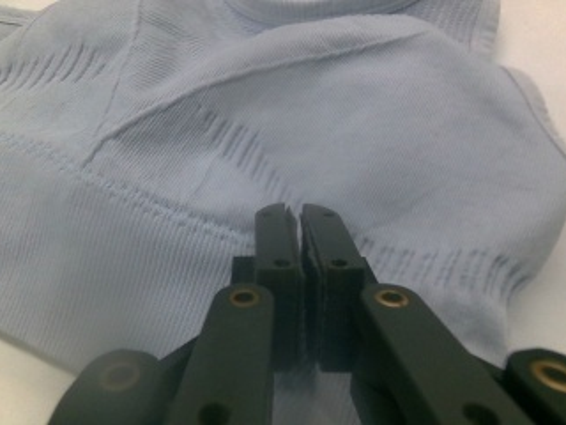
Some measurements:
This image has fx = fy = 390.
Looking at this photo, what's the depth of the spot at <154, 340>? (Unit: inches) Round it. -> About 4 in
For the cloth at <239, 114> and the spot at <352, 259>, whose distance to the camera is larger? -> The cloth at <239, 114>
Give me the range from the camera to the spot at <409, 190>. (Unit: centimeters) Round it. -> About 12 cm
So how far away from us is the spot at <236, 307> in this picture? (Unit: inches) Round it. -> About 3 in
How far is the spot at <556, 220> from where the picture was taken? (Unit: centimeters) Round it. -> About 11 cm
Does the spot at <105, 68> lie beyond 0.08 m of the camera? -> Yes
